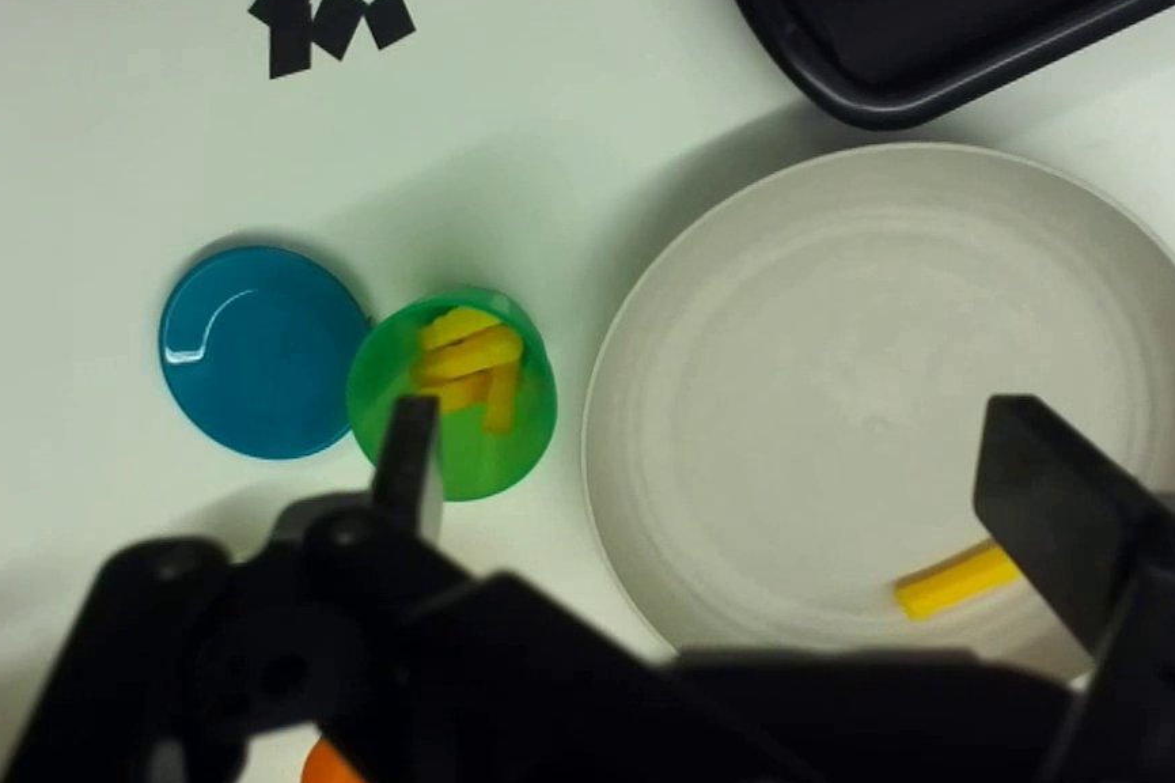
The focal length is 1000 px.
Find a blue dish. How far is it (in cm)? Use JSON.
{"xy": [264, 355], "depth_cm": 44.5}
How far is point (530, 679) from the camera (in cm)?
8.5
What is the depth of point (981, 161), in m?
0.37
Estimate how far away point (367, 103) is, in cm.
41.4
